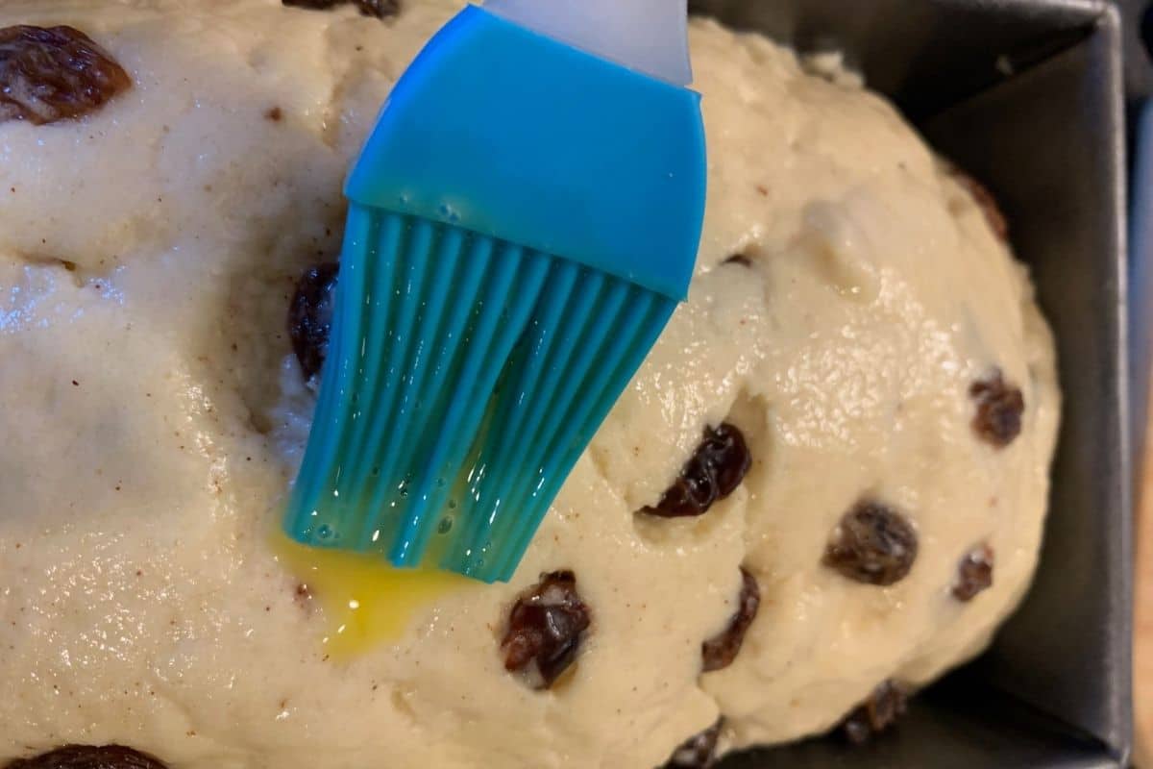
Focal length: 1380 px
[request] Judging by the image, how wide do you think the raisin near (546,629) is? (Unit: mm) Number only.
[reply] 8
